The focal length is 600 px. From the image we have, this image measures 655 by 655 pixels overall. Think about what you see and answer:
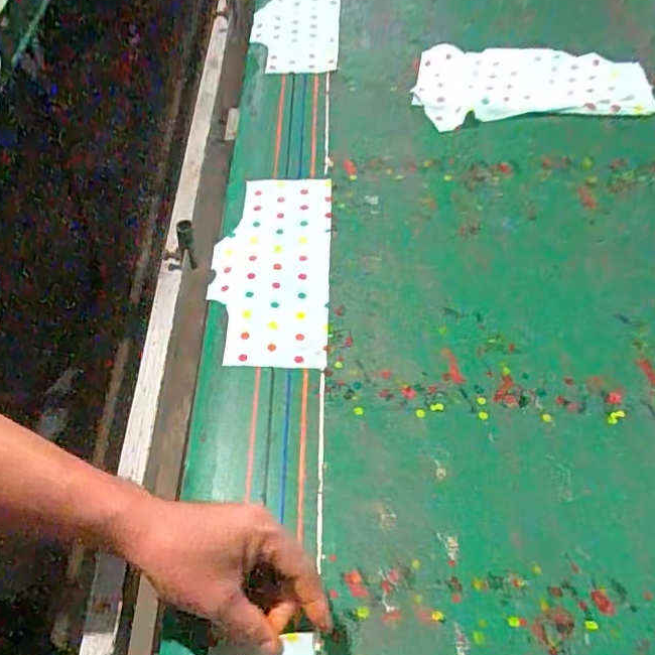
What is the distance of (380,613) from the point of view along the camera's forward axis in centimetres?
44.5

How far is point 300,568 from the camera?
39.4 centimetres

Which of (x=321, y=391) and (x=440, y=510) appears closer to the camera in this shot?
(x=440, y=510)

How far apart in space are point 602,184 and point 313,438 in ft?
1.679

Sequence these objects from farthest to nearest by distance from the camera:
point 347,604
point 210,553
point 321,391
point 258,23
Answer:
point 258,23 → point 321,391 → point 347,604 → point 210,553

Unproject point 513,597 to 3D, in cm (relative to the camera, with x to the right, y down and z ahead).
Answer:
(14.5, 21.2, 46.4)

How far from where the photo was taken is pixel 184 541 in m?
0.380

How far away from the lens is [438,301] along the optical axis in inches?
26.12

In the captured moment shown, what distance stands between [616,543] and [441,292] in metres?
0.295

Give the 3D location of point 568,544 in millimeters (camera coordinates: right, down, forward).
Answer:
(195, 179, 496)

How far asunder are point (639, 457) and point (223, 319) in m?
0.420

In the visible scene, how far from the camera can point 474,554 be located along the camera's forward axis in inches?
19.04

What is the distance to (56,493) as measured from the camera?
36.9 cm

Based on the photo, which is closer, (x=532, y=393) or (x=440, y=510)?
(x=440, y=510)

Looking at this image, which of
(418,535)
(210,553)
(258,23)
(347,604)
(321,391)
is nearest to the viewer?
(210,553)

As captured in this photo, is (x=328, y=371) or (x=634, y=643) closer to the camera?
(x=634, y=643)

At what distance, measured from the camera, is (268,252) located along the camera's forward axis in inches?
27.76

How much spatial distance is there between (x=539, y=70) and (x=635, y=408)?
53.7cm

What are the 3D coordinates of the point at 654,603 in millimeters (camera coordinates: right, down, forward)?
(250, 214, 471)

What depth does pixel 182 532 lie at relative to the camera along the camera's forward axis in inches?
15.06

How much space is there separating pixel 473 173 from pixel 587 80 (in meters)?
0.249

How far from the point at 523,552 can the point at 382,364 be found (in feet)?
0.705

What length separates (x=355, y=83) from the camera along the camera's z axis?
3.143 feet
